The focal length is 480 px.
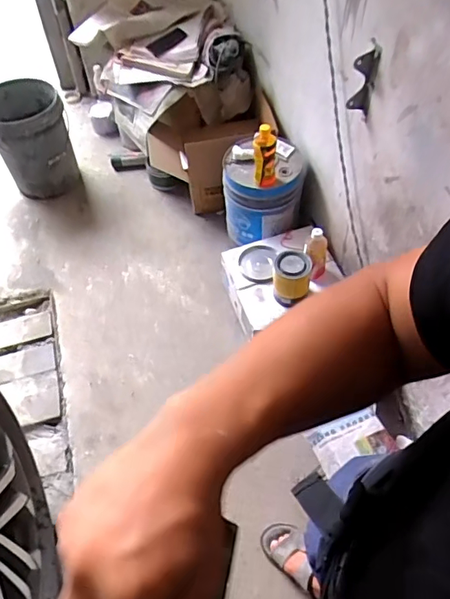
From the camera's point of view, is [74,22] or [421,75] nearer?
[421,75]

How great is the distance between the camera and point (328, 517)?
411mm

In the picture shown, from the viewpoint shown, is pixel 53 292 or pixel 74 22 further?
pixel 74 22

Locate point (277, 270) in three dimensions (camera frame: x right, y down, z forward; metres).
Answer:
(0.148, -0.082, 1.357)

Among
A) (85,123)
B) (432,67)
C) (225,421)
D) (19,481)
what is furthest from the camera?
(85,123)

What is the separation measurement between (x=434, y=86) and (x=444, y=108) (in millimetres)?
58

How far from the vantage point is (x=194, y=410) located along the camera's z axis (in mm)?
282

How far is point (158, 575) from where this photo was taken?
0.22 metres

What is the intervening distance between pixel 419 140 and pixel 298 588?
3.496 ft

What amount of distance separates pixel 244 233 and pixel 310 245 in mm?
380

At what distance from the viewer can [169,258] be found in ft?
5.76

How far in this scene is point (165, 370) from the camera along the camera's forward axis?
5.009 ft

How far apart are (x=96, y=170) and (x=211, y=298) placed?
0.86 m

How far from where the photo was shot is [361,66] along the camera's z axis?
3.639 feet

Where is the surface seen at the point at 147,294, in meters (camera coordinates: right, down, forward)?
(-0.274, -0.017, 1.677)

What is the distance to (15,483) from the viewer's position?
116.2cm

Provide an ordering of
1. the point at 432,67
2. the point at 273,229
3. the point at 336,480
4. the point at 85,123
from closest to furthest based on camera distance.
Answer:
the point at 336,480 < the point at 432,67 < the point at 273,229 < the point at 85,123

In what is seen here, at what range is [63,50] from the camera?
2.26 metres

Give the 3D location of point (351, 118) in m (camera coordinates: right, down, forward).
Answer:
(0.321, -0.460, 1.212)

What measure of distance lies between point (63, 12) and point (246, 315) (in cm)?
165.1

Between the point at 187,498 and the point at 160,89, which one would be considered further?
the point at 160,89

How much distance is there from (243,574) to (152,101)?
62.32 inches

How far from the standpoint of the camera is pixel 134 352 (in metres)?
1.57
